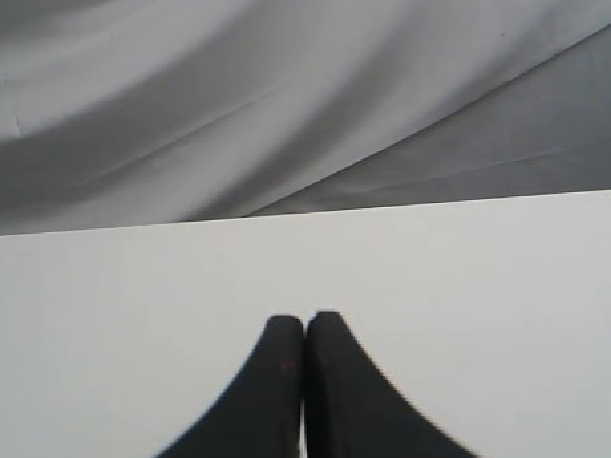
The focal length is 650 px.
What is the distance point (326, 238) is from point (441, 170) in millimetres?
652

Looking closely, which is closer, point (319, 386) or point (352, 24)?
point (319, 386)

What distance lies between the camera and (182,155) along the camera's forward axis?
1.182m

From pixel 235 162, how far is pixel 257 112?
4.07 inches

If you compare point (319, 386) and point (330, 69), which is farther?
point (330, 69)

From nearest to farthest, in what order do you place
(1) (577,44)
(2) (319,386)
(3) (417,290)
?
(2) (319,386) < (3) (417,290) < (1) (577,44)

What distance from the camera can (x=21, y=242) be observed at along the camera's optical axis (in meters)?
0.664

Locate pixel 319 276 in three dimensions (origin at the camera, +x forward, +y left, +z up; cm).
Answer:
(53.6, -1.1, -3.9)

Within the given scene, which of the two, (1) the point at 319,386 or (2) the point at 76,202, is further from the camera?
(2) the point at 76,202

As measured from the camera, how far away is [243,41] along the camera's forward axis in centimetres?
108.4

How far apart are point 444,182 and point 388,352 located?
2.659 feet

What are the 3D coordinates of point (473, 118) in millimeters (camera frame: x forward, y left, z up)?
(1141, -293, 192)

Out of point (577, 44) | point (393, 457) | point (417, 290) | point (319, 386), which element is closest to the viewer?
point (393, 457)

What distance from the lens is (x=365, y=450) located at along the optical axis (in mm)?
73

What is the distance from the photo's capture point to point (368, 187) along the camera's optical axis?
1.219m

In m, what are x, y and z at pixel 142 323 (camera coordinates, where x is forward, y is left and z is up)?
(0.513, 0.127, -0.074)

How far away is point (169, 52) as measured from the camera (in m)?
1.083

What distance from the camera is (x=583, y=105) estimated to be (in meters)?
1.105

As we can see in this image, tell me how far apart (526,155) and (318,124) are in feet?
1.222

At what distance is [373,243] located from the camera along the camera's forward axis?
1.872ft

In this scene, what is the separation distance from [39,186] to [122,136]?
18.6 cm

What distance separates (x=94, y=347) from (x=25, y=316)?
9.2 centimetres

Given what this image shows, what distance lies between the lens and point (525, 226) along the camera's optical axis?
1.831 feet
